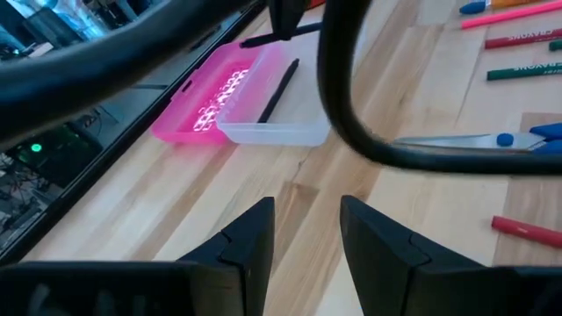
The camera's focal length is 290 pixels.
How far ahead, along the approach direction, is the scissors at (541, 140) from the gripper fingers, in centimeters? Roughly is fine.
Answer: Around 10 cm forward.
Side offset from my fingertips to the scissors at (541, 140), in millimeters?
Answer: 172 mm right.
